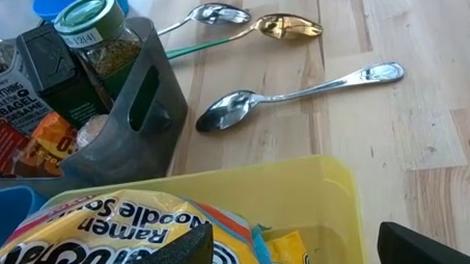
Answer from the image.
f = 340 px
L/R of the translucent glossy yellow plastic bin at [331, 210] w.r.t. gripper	Right.
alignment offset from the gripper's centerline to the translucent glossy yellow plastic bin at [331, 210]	2.9 cm to the right, 3.3 cm down.
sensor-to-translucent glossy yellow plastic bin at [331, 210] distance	20.4 cm.
